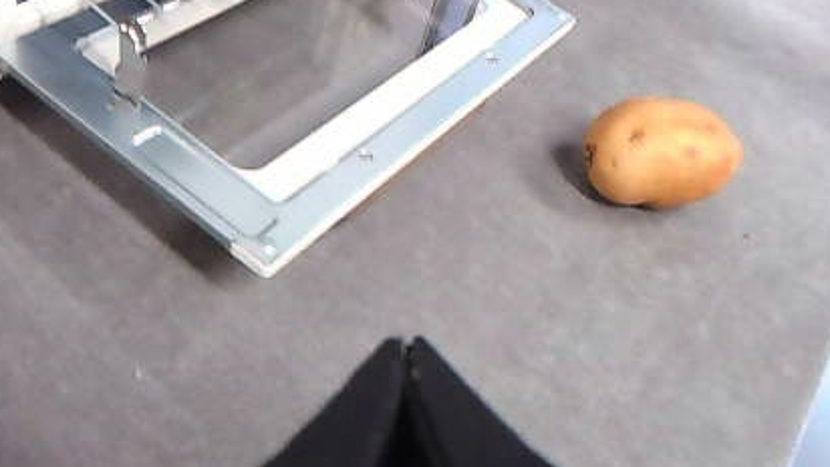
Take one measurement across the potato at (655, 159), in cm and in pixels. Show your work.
True size ~ 6.4 cm
Edge pixels: (655, 97), (655, 210)
Apparent size = 210 - 97 = 113 px
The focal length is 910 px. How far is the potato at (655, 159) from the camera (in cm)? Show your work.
Depth = focal length * true size / apparent size = 910 * 6.4 / 113 = 51.5 cm
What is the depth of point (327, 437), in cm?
9.8
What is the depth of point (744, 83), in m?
0.666
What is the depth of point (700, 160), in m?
0.505
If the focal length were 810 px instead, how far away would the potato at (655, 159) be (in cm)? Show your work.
Depth = focal length * true size / apparent size = 810 * 6.4 / 113 = 45.9 cm
